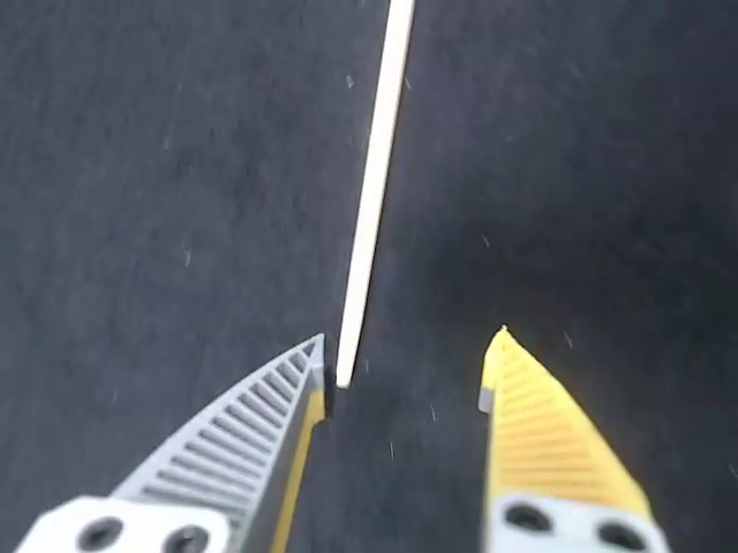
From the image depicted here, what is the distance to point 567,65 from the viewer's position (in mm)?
146

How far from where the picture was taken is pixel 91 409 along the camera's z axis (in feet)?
0.580

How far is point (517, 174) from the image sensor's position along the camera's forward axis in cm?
15.2

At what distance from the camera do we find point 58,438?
0.179 meters

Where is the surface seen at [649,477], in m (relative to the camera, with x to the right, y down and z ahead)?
(0.091, 0.064, 0.163)

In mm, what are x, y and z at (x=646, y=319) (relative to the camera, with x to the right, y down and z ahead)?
(86, 15, 156)

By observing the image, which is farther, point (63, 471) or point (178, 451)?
point (63, 471)

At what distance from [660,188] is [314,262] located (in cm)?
10.2

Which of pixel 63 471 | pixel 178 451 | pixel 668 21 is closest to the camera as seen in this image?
pixel 178 451

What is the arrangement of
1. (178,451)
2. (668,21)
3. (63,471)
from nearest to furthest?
(178,451), (668,21), (63,471)

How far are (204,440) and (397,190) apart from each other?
0.092 meters

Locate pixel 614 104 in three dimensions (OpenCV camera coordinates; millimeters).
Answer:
(72, -46, 147)

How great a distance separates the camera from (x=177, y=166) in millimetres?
161

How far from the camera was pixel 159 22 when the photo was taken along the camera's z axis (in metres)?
0.154

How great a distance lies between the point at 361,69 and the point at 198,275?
0.080 metres

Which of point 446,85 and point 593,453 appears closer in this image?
point 593,453

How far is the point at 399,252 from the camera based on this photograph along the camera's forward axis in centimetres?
15.9

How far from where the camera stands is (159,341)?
0.560 feet

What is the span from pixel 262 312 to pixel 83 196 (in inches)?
2.62

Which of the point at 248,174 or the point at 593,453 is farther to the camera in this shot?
the point at 248,174

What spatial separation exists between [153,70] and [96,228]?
5.2 cm

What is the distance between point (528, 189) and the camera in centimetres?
15.3

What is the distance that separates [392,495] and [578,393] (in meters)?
0.067
